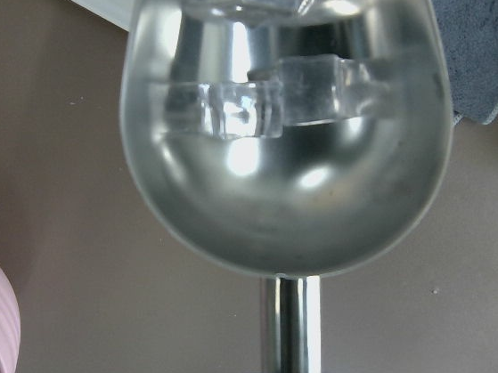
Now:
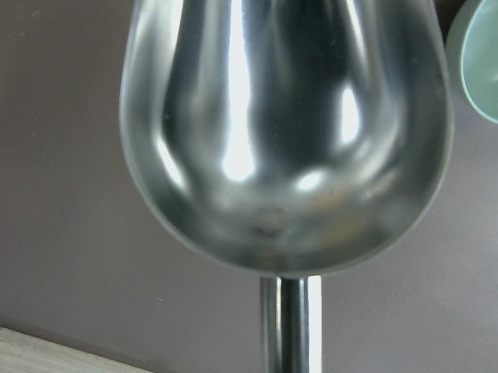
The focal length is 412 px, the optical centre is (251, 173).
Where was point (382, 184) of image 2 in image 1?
moved
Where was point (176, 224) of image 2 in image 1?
moved
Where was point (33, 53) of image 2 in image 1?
hidden
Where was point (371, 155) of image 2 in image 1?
moved
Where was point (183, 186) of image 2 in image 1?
moved
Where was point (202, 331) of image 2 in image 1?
out of view
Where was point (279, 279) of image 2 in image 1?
on the gripper
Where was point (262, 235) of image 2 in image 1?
moved
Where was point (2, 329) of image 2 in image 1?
out of view
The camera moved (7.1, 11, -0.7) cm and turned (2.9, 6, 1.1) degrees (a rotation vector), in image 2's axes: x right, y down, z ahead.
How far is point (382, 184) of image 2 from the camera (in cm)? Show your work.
Same point in image 1: it moved, so can't triangulate
Depth by eye ≈ 13.3 cm
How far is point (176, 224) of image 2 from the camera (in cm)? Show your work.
Same point in image 1: it moved, so can't triangulate
Depth by eye ≈ 12.5 cm
